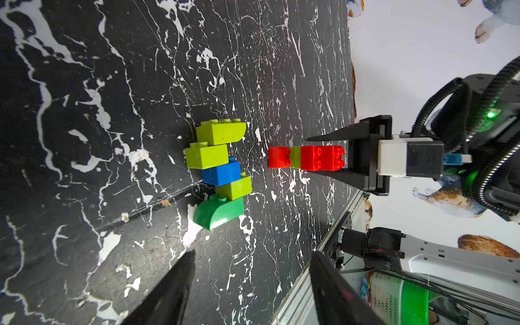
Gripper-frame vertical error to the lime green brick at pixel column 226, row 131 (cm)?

2.8 cm up

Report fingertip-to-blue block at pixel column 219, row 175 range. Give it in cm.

9.9 cm

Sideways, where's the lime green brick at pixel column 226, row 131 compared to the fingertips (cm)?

2.8 cm to the left

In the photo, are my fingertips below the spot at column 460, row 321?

no

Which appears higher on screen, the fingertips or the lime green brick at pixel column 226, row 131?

the lime green brick at pixel column 226, row 131

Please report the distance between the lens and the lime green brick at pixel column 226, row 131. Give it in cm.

18.6 cm

